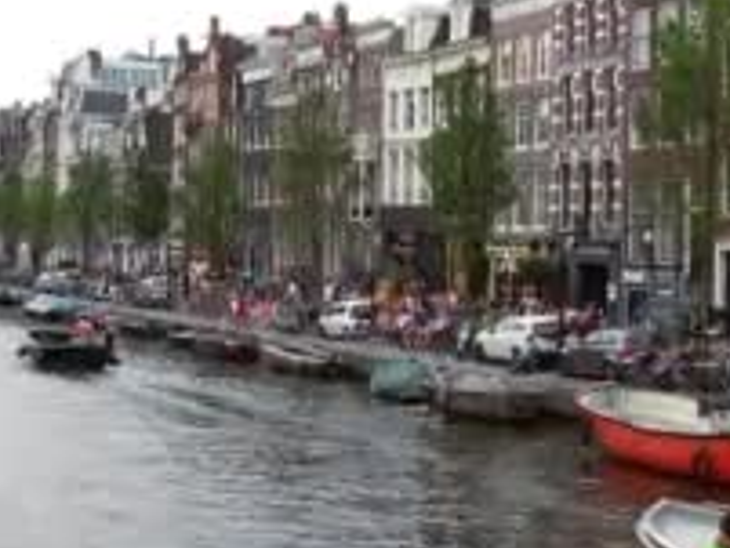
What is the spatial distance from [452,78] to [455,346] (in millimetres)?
11577

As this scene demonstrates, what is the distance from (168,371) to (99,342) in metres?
3.93

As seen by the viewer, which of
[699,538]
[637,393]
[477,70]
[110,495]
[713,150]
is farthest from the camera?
[477,70]

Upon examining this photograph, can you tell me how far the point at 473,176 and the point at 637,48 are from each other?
382 inches

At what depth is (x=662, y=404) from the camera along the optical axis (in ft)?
154

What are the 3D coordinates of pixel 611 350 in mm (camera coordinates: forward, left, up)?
(57364, -7128, -2200)

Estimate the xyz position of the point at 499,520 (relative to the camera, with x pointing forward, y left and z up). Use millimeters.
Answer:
(36641, -2471, -4526)

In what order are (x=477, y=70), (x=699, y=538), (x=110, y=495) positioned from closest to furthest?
(x=699, y=538) < (x=110, y=495) < (x=477, y=70)

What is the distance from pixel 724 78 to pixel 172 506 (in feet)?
83.0

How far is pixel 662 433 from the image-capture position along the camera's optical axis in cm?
4228

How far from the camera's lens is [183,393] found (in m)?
64.7

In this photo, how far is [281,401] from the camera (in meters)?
61.6

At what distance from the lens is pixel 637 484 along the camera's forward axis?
137 ft

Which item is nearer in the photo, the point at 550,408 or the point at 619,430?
the point at 619,430

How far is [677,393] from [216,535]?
1822cm

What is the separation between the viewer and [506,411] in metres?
54.4

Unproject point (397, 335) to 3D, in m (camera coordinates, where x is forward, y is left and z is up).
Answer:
(73.85, -1.22, -2.28)

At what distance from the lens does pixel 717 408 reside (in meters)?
44.2

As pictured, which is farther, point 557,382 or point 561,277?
point 561,277

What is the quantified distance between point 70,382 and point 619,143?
23549 mm

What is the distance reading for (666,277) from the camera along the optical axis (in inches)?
2890

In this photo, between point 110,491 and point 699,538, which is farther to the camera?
point 110,491

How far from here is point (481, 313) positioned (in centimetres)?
7512
